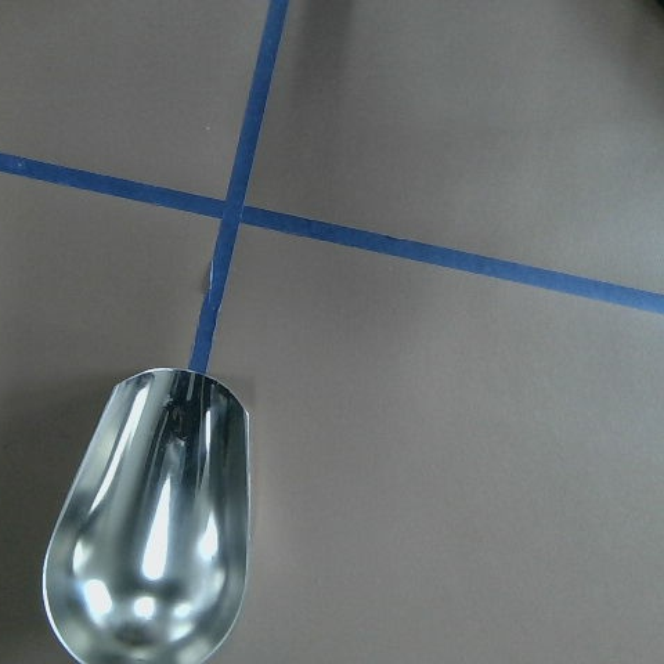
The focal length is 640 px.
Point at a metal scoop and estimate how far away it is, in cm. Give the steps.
Pixel: (144, 570)
Edges: (60, 516), (248, 516)
Size in the image = 248 - 60 = 188 px
Actual size ≈ 9.3 cm
Depth = focal length · actual size / size in the image = 640 · 9.3 / 188 = 31.7 cm
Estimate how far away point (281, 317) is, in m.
0.346
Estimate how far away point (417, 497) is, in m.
0.345
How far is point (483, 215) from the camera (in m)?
0.347
